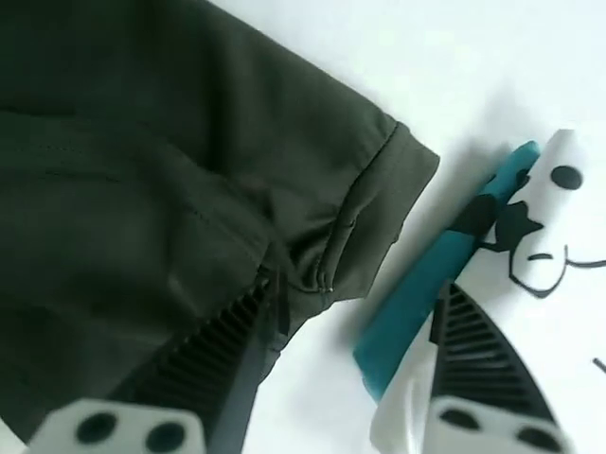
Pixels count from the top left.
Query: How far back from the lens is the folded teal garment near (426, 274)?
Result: 19.3 centimeters.
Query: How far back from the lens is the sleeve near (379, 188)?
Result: 18.8 centimeters.
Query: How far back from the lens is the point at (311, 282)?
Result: 18.7 centimeters.
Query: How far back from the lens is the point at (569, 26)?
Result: 19.9 centimeters.
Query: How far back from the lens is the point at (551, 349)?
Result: 17.4 centimeters.
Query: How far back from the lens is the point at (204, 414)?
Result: 8.1 centimeters.
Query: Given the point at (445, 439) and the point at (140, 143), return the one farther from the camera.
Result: The point at (140, 143).
